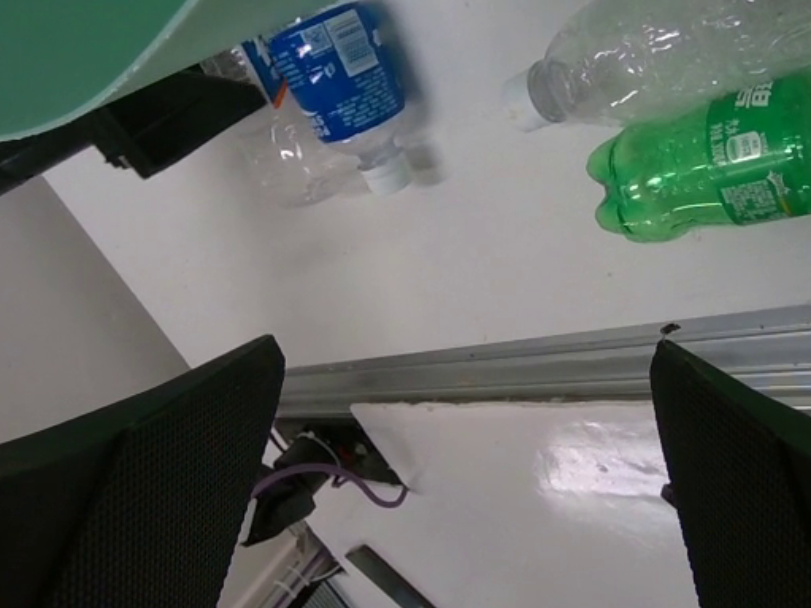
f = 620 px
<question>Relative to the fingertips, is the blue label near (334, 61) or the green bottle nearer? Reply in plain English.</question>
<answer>Looking at the blue label near (334, 61) and the green bottle, the one closer to the robot's fingers is the green bottle.</answer>
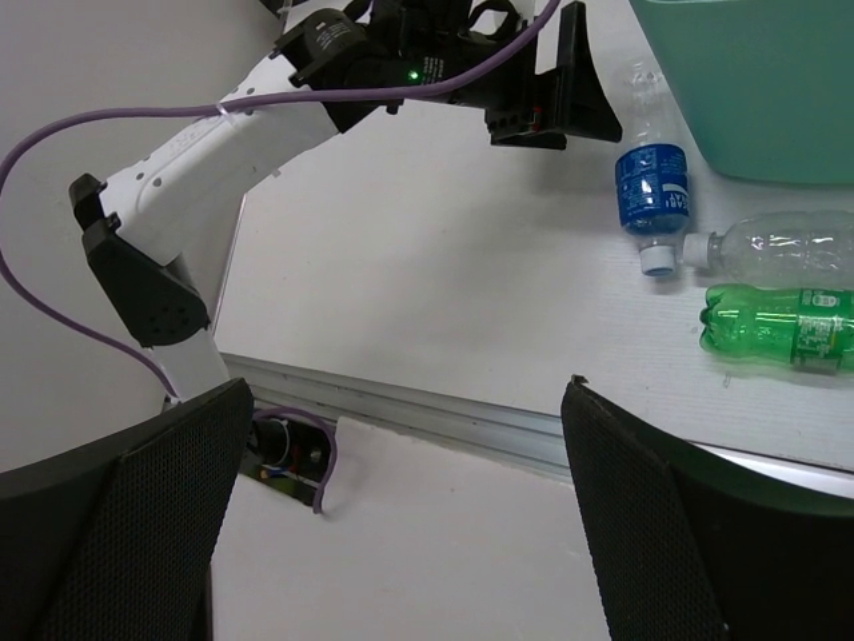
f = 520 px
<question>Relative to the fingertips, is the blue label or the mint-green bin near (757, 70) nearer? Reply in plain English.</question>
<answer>Looking at the blue label and the mint-green bin, the one closer to the robot's fingers is the mint-green bin.</answer>
